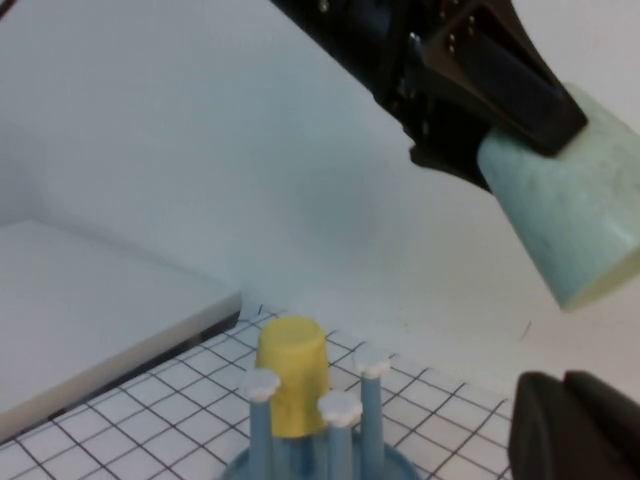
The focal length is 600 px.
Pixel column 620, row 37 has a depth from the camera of 48 centimeters.
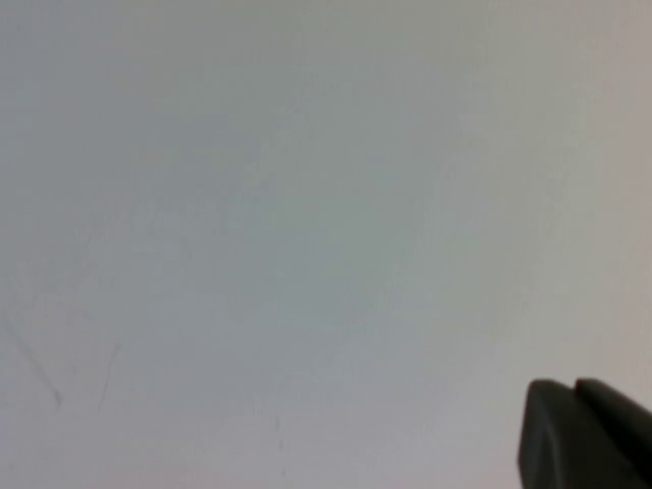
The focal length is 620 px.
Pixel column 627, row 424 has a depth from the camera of 10 centimeters.
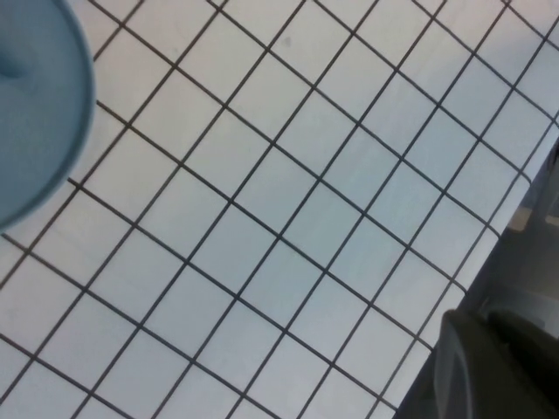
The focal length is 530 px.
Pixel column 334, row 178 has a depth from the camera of 37 centimeters.
